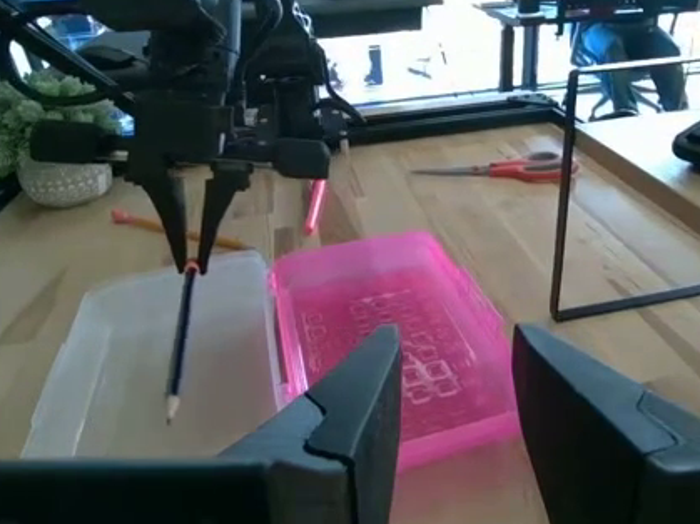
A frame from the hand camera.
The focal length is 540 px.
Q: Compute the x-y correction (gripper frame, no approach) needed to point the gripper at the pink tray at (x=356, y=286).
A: Left by 55 mm; down by 126 mm.
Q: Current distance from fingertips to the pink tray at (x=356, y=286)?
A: 343 mm.
